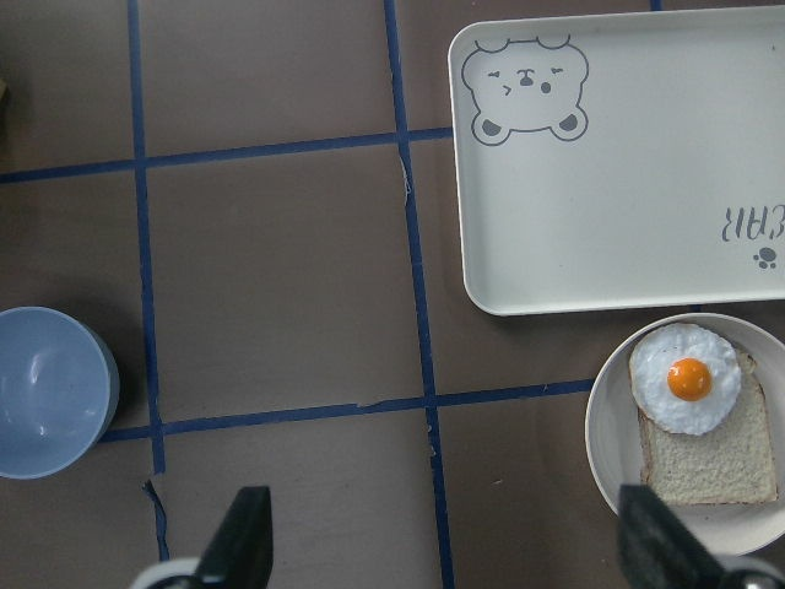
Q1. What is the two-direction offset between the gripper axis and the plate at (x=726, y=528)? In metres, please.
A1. Right 0.264 metres and down 0.169 metres

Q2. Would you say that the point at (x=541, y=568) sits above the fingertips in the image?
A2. Nope

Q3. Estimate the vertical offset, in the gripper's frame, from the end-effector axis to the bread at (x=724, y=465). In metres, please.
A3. Down 0.115 metres

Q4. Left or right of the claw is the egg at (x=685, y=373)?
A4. Right

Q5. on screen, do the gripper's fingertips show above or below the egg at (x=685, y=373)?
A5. Below

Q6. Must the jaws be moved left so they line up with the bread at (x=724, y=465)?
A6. Nope

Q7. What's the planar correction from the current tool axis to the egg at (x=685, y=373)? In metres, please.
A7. Right 0.222 metres and down 0.037 metres

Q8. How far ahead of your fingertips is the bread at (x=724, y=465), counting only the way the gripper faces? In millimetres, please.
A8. Around 298 millimetres

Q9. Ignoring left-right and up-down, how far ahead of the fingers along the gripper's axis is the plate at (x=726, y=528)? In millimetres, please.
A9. Around 296 millimetres

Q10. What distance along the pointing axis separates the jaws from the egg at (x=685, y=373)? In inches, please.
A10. Around 11.7 inches

